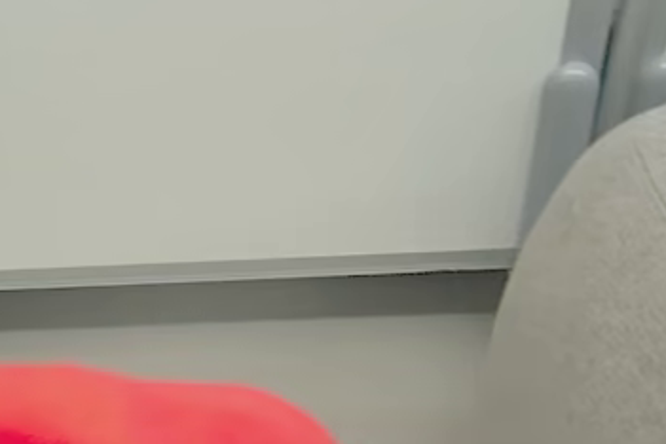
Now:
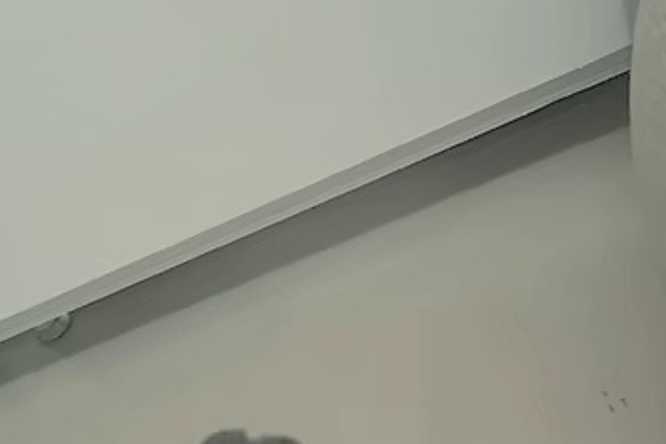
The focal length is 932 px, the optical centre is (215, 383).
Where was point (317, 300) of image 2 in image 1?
[174, 367]
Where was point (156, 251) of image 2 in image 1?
[42, 267]
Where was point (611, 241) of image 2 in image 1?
[444, 408]
